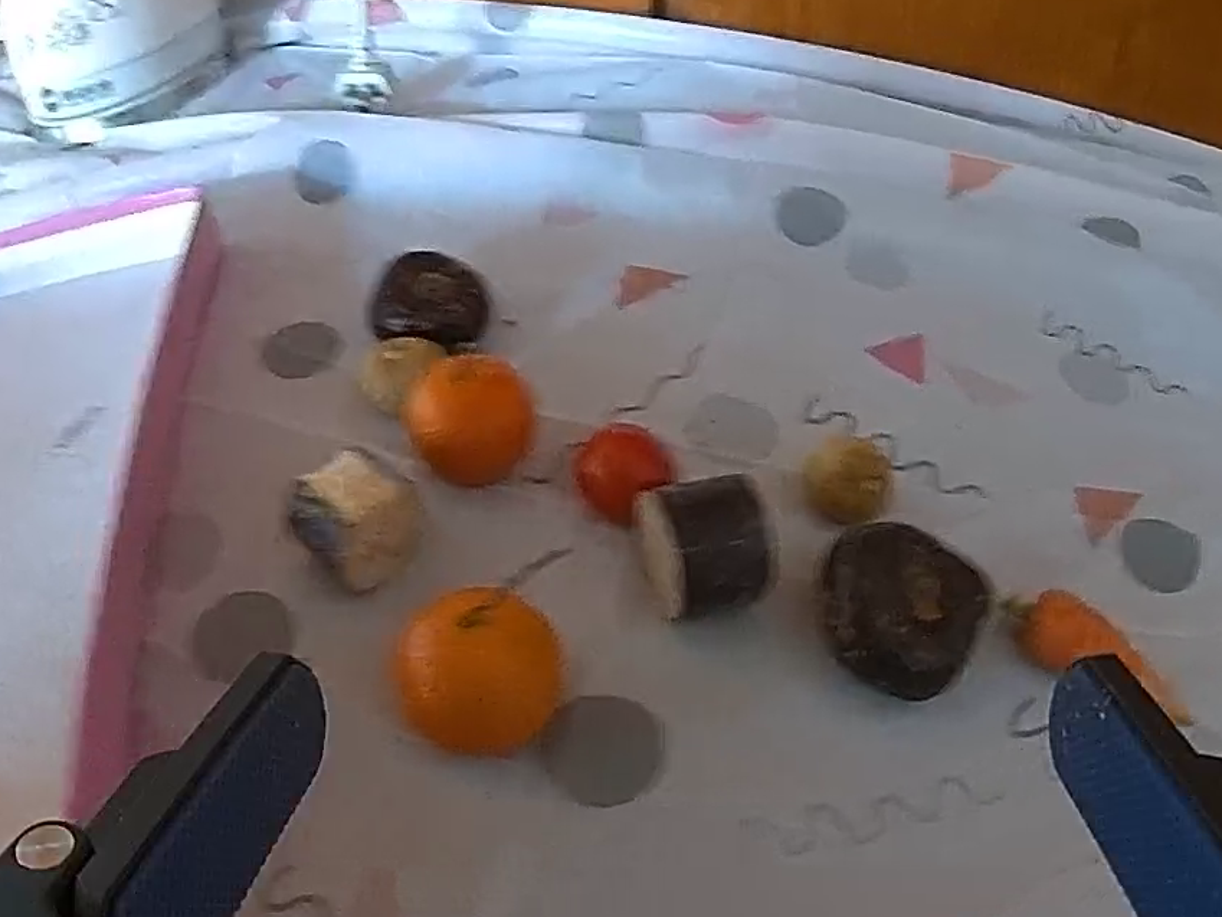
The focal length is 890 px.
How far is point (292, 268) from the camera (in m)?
0.34
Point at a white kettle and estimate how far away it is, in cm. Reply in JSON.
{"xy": [108, 25], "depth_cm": 40.9}
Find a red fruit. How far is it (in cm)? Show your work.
Location: (619, 459)
Edges: (587, 503), (654, 436)
Size in pixels = √((654 − 587)² + (503 − 436)²) = 95 px
Real size ≈ 2.7 cm
Depth = focal length × real size ÷ size in pixels = 890 × 2.7 ÷ 95 = 25.3 cm
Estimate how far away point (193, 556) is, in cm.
23.5
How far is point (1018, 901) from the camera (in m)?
0.18
